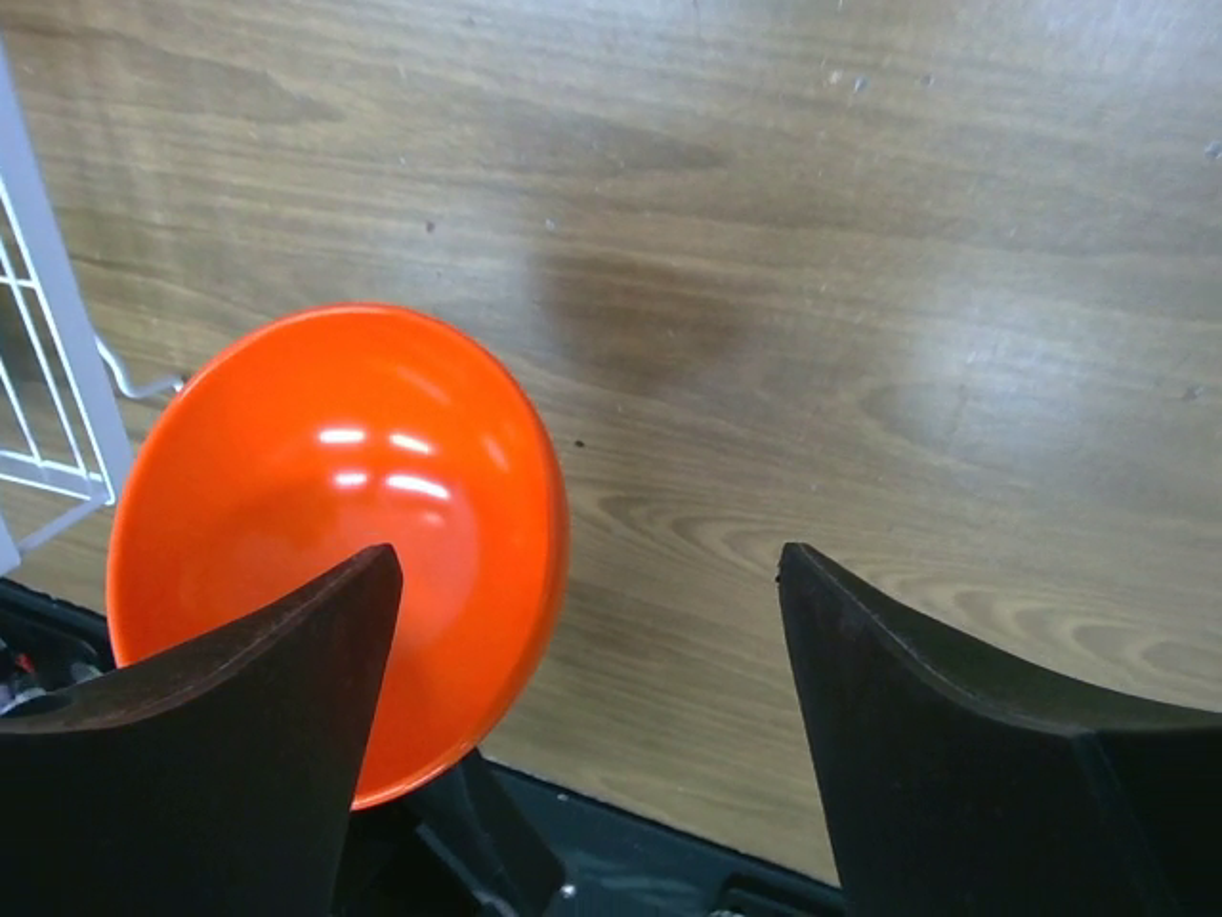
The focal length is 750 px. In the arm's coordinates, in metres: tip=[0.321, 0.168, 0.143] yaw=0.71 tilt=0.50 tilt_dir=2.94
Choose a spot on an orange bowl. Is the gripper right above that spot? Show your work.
Orange bowl: pixel (354, 425)
Going straight down, the gripper lands at: (714, 353)
Gap right in the picture ≈ -0.076 m
Gap up in the picture ≈ 0.005 m (measured parallel to the ground, though from here the point appears below the landing spot)
Picture right, in the arm's axes = (cos(yaw), sin(yaw)) = (cos(0.71), sin(0.71)) = (0.758, 0.652)
Picture up, in the arm's axes = (-sin(yaw), cos(yaw)) = (-0.652, 0.758)
Move = gap right * picture right + gap up * picture up = -0.076 * (0.758, 0.652) + 0.005 * (-0.652, 0.758) = (-0.061, -0.046) m
New position = tip + move = (0.321, 0.168) + (-0.061, -0.046) = (0.260, 0.122) m
Length of the move = sqrt((-0.061)^2 + (-0.046)^2) = 0.076 m
Lined up (within 0.02 m)? 0.076 >= 0.02, so no
